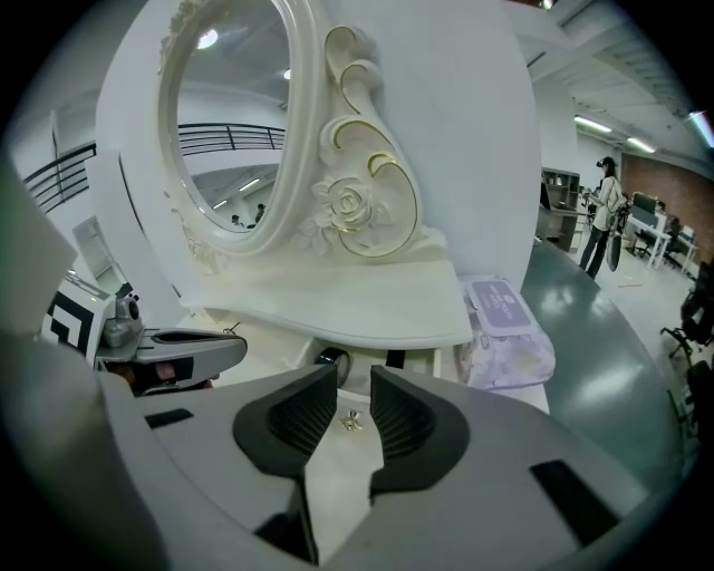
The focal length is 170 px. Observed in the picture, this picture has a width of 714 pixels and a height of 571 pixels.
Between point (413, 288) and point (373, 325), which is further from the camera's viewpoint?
point (413, 288)

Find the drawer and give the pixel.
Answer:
[304, 357]

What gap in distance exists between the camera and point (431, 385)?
75 millimetres

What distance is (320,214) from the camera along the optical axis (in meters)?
0.236

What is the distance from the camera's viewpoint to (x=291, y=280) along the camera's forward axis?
292 mm

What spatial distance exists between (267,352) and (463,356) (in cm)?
30.9

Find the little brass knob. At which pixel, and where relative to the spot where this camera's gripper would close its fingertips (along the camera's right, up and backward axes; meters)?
[350,419], offset (0.003, -0.071, -0.024)

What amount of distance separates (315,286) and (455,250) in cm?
21.6

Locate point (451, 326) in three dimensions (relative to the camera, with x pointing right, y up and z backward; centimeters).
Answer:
(8.6, -3.7, -13.6)

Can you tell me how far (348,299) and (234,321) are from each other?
1.211ft

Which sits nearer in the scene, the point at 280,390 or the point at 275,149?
the point at 280,390

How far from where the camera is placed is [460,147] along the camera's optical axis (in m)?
0.153

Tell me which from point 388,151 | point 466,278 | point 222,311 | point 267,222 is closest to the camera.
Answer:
point 388,151

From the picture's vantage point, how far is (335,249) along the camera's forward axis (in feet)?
0.858

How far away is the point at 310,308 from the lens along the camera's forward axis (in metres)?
0.206

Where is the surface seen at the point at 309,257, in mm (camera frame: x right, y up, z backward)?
(-80, 48, -289)

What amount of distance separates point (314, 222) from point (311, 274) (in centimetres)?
9.0

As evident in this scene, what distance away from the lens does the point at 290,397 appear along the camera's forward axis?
0.057 m

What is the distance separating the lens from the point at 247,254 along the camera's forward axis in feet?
1.057
